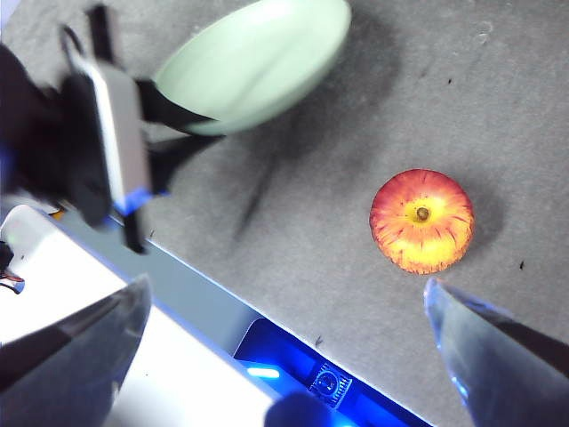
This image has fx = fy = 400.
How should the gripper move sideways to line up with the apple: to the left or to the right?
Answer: right
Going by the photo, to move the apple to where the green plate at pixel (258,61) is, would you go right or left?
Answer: left
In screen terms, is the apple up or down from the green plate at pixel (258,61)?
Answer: down
